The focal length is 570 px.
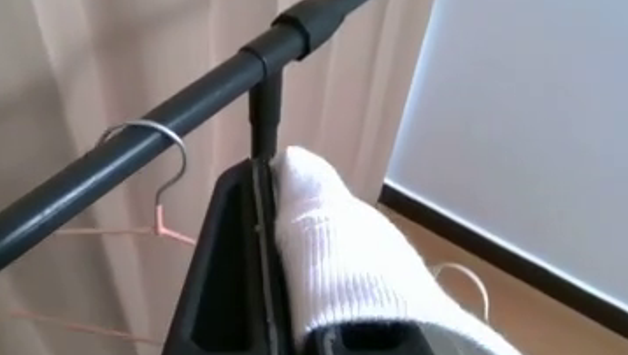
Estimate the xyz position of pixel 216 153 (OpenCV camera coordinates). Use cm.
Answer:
(-16.2, -3.9, 93.4)

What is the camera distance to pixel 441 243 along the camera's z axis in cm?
183.8

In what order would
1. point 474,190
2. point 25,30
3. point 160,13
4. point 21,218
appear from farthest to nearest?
point 474,190 → point 160,13 → point 25,30 → point 21,218

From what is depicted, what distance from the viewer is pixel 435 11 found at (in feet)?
4.73

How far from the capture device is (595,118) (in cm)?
139.5

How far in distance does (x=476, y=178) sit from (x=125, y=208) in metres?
1.15

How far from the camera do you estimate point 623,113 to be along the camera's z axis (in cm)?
135.4

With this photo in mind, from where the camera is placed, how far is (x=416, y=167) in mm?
1765

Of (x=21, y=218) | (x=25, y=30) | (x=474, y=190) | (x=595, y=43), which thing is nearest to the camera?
(x=21, y=218)

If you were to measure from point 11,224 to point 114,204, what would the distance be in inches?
21.56

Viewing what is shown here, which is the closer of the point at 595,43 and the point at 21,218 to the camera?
the point at 21,218

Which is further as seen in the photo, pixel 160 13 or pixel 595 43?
pixel 595 43

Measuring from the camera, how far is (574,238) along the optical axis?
5.266ft

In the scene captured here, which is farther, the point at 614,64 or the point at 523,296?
the point at 523,296

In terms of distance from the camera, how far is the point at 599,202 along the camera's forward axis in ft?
4.96

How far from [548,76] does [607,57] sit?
4.91 inches

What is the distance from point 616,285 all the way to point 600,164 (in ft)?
1.24

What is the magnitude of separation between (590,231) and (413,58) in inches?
25.09

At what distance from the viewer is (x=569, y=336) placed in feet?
5.41

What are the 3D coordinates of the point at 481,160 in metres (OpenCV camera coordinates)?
(0.442, -0.043, 1.627)

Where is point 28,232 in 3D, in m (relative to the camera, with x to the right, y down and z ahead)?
(-0.115, 0.022, 0.216)

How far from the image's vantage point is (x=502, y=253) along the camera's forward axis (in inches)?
69.40

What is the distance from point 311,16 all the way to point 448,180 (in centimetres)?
141.0
